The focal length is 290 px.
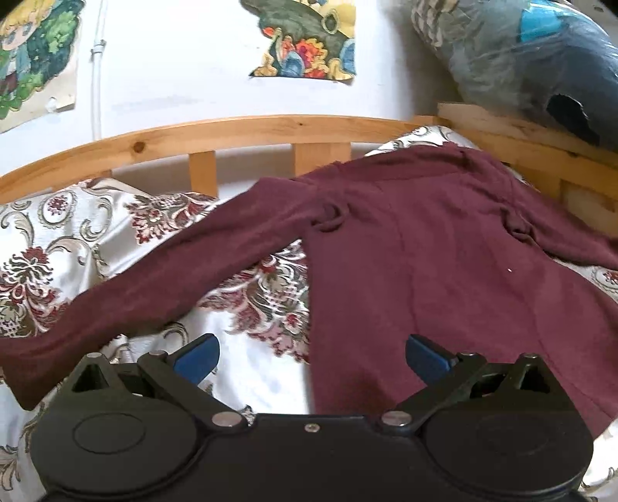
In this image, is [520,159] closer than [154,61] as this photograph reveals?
No

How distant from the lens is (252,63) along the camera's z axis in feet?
1.487

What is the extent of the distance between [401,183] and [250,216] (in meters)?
0.228

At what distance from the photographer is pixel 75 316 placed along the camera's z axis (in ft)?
0.685

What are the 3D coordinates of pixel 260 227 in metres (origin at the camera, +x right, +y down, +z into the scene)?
(-0.064, -0.048, 0.346)

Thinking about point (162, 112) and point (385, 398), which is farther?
point (162, 112)

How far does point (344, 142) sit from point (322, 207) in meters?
0.242

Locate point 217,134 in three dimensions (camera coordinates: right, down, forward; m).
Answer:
(-0.160, -0.222, 0.429)

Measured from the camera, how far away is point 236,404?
0.196 meters

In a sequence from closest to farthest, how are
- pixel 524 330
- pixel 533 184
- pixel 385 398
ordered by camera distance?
pixel 385 398, pixel 524 330, pixel 533 184

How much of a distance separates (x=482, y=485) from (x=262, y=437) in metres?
0.046

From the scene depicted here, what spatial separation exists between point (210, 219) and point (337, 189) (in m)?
0.174

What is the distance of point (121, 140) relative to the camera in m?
0.364

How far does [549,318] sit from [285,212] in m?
0.340

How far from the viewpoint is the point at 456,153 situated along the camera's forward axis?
16.05 inches

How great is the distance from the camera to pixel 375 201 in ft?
1.246

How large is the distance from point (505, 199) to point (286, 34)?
515mm

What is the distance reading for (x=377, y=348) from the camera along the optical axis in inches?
8.92

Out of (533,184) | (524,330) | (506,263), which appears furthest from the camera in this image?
(533,184)

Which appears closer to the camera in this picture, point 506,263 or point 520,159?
point 506,263

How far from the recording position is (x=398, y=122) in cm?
55.2

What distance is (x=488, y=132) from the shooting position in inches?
19.72

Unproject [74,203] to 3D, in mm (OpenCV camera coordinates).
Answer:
(-350, -93, 310)
